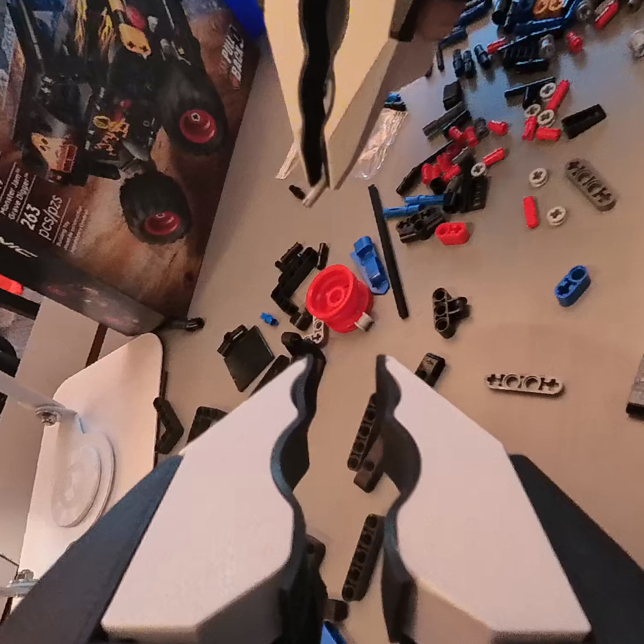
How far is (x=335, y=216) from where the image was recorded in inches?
12.16

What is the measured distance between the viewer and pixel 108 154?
0.33 metres

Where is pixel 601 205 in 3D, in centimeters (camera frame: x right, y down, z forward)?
(11.6, -4.5, 20.0)

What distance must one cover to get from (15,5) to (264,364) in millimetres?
230

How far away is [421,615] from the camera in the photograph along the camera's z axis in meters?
0.06

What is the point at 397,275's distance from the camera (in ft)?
0.83

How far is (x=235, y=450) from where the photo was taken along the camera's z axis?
0.305ft

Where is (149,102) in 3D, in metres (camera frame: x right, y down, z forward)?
(-0.116, -0.142, 0.360)

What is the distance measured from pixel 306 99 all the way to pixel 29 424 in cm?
42.0

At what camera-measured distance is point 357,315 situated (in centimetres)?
25.1

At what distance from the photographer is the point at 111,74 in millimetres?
339

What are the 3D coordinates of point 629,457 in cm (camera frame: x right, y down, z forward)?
(10.9, 4.8, 15.3)

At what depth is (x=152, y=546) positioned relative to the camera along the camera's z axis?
71mm

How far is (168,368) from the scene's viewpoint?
13.96 inches
